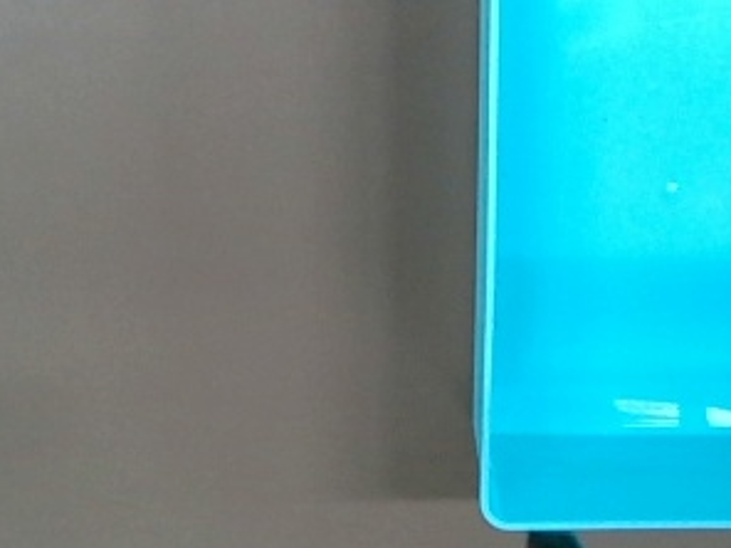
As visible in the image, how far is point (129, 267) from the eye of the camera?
1.867 feet

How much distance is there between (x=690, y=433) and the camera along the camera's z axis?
0.60 meters

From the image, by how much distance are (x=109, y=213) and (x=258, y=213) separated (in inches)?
3.48

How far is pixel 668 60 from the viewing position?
1.798 feet

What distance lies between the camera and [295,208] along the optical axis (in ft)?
1.85

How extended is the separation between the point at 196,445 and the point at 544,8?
33.5cm

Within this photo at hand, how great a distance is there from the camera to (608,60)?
1.796ft

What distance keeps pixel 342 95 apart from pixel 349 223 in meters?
0.08

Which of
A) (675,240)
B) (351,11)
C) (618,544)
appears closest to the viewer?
(351,11)

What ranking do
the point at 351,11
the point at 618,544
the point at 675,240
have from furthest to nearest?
the point at 618,544 → the point at 675,240 → the point at 351,11

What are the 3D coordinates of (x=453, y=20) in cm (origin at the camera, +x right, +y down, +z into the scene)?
(5.0, -14.5, 54.0)

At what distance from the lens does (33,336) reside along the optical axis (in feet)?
1.90

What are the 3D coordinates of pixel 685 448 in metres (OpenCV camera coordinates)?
(0.188, 0.102, 0.584)

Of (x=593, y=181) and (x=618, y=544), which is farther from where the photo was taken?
(x=618, y=544)

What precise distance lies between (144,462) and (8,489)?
89 millimetres

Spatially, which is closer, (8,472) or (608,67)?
(608,67)

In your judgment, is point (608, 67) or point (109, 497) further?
point (109, 497)

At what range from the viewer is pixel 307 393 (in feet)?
1.94

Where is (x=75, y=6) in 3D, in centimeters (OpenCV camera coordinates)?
(-16.7, -15.4, 53.2)

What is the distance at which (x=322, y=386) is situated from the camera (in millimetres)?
589

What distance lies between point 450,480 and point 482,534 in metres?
0.04

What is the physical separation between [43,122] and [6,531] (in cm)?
26.2

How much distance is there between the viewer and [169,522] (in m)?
0.61
